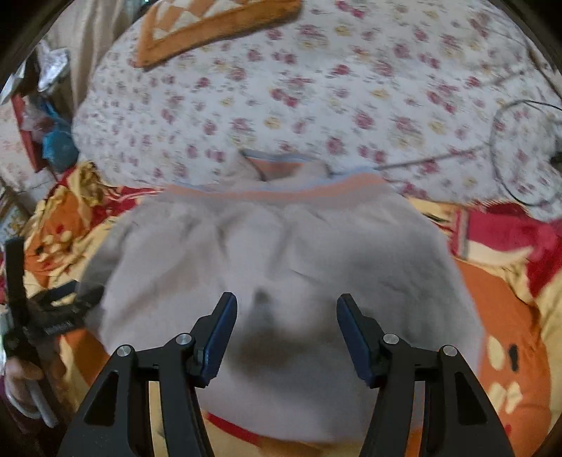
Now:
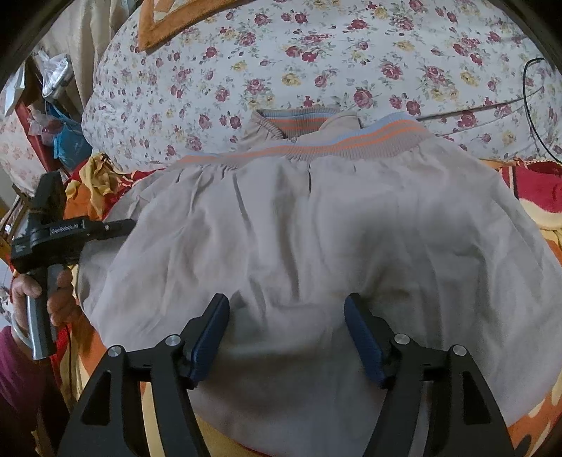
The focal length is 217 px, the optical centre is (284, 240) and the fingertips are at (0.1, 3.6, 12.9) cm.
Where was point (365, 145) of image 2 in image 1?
[329, 195]
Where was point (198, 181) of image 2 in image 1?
[186, 216]
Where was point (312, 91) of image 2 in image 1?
[289, 136]
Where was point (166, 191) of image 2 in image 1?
[157, 221]
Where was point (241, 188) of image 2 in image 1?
[224, 224]
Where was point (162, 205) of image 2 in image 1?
[155, 234]
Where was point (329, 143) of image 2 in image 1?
[300, 191]
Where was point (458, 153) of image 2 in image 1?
[406, 209]
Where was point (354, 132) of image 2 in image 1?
[322, 180]
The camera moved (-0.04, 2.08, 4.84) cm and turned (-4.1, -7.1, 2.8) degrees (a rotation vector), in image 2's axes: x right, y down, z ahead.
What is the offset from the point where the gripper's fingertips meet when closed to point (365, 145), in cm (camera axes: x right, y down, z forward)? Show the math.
Same point in image 1: (329, 195)
Lens distortion: too large to triangulate
Estimated depth ≈ 18.8 cm
Right of the camera ≈ 7.9 cm
Down from the camera ≈ -9.3 cm
From the fingertips = (right, down, depth) − fingertips = (7.9, -9.3, 18.8) − (0.1, 3.6, 12.9) = (7.8, -12.9, 5.9) cm
Would closing now pinch that exact spot? no
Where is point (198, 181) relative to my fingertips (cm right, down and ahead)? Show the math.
Same point in image 1: (186, 216)
Lens distortion: too large to triangulate
Estimated depth ≈ 19.7 cm
Right of the camera ≈ -8.6 cm
Down from the camera ≈ -5.8 cm
From the fingertips = (right, down, depth) − fingertips = (-8.6, -5.8, 19.7) − (0.1, 3.6, 12.9) = (-8.7, -9.4, 6.8) cm
Would closing now pinch that exact spot? no
